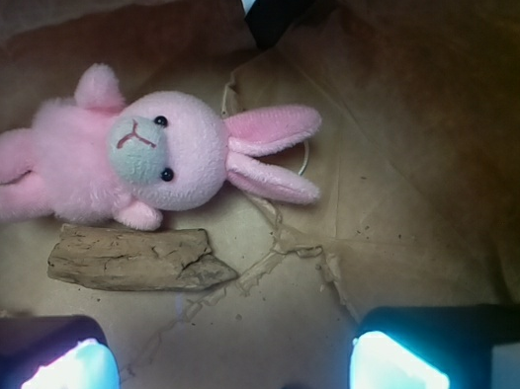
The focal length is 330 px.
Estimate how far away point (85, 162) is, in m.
0.099
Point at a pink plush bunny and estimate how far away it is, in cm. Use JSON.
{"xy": [133, 165], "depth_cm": 8.7}
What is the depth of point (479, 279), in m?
0.122
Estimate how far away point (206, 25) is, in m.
0.121
